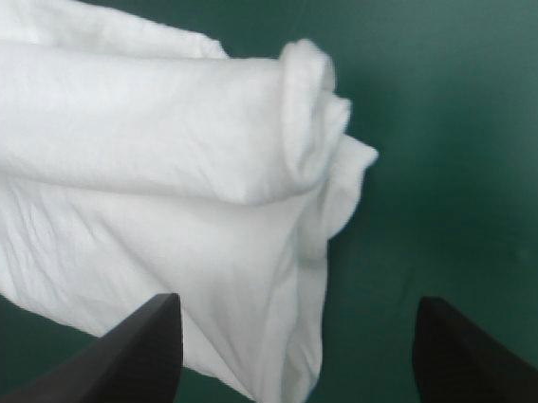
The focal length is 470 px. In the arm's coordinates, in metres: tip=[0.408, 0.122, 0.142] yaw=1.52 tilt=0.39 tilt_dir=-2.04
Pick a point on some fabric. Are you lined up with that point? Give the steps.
Fabric: at (162, 165)
Spot straight below the gripper: (351, 261)
Error right in the image ≈ -0.054 m
Error up in the image ≈ 0.037 m
Image right, in the arm's axes = (cos(yaw), sin(yaw)) = (cos(1.52), sin(1.52)) = (0.051, 0.999)
Image up, in the arm's axes = (-sin(yaw), cos(yaw)) = (-0.999, 0.051)
Move = error right × image right + error up × image up = -0.054 × (0.051, 0.999) + 0.037 × (-0.999, 0.051) = (-0.040, -0.052) m
Target = tip + move = (0.408, 0.122) + (-0.040, -0.052) = (0.368, 0.070) m
Distance to move = √((-0.040)² + (-0.052)²) = 0.066 m
Lined up (within 0.02 m)? 0.066 ≥ 0.02, so no
